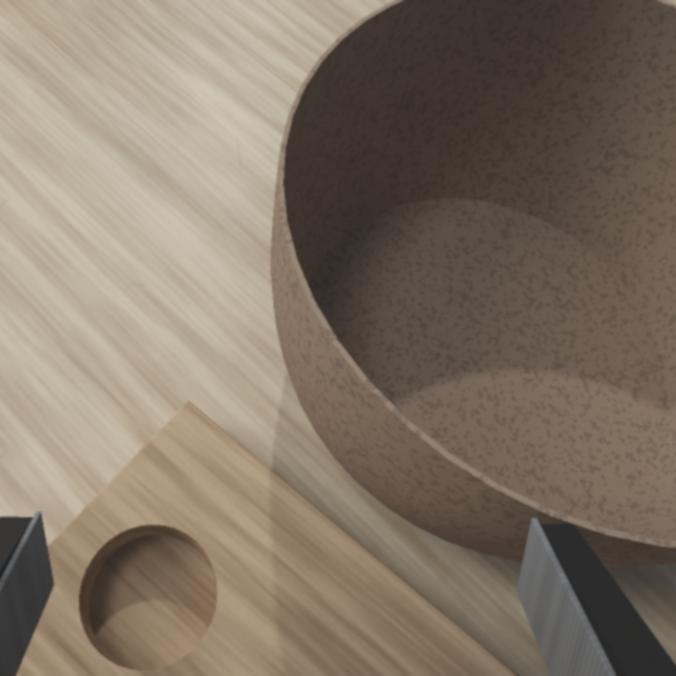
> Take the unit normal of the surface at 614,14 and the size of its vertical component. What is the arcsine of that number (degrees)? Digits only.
0
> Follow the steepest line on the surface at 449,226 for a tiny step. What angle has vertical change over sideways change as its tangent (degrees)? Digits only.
0
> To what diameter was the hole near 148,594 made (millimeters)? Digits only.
34
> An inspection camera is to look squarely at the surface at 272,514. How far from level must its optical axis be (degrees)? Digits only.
90
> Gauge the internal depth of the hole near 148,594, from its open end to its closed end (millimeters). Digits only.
16
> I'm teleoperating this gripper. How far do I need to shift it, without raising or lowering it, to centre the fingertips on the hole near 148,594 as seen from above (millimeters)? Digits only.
28
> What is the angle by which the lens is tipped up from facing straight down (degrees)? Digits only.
28
